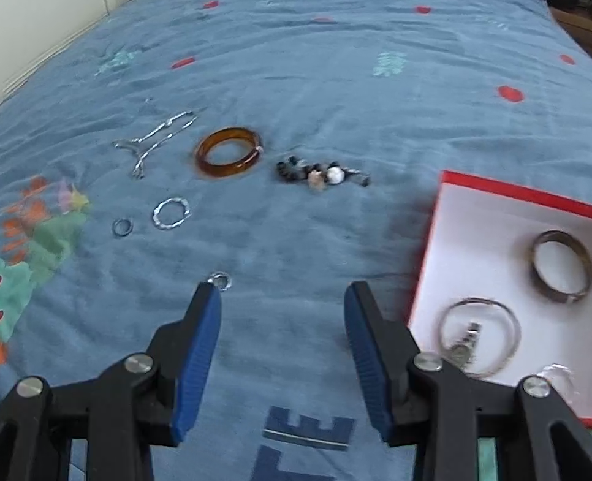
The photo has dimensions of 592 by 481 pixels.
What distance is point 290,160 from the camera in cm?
38.9

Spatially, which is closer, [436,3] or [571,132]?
[571,132]

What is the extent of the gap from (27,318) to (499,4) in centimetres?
120.9

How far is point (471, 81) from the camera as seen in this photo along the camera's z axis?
1.649 ft

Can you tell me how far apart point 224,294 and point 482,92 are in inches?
18.17

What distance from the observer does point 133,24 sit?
0.790 m

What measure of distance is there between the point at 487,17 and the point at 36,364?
1.038 m

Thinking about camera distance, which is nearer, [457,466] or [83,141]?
[457,466]

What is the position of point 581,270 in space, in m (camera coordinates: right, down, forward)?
(0.272, 0.038, 0.284)

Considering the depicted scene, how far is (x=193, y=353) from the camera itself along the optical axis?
0.284 feet

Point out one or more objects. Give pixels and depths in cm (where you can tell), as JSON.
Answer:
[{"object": "brown bangle", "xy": [562, 266]}, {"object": "charm", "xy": [462, 353], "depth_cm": 26.1}, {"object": "small ring", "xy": [220, 281]}]

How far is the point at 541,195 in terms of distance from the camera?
301 millimetres

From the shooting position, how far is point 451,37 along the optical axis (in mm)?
607

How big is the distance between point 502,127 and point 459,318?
288mm

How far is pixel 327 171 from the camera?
37.3 centimetres

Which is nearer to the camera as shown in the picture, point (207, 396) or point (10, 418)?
point (10, 418)

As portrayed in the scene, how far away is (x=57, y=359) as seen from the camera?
27.9 centimetres

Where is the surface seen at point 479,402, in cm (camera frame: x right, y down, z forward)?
(4.0, 3.6, 7.0)
